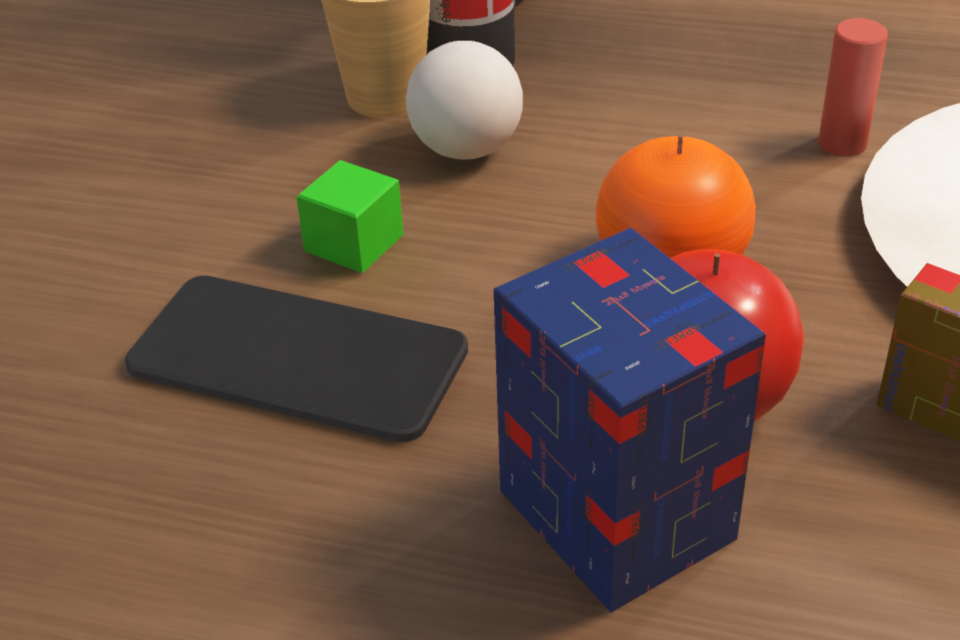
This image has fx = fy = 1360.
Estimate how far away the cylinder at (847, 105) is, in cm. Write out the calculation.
Physical size ≈ 7.7 cm
Endpoints: (839, 155), (863, 19)
Size in pixels = sqrt((863 - 839)^2 + (155 - 19)^2) = 138 px
Depth = focal length * physical size / size in pixels = 1360 * 7.7 / 138 = 75.9 cm
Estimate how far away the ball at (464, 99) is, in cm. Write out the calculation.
Physical size ≈ 6.5 cm
Endpoints: (464, 41), (464, 159)
Size in pixels = 159 - 41 = 118 px
Depth = focal length * physical size / size in pixels = 1360 * 6.5 / 118 = 74.9 cm
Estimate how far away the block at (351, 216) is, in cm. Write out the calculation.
Physical size ≈ 6.2 cm
Endpoints: (296, 197), (403, 234)
Size in pixels = sqrt((403 - 296)^2 + (234 - 197)^2) = 113 px
Depth = focal length * physical size / size in pixels = 1360 * 6.2 / 113 = 74.6 cm
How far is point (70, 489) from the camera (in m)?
0.602
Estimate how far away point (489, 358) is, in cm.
65.8
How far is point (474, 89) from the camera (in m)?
0.741
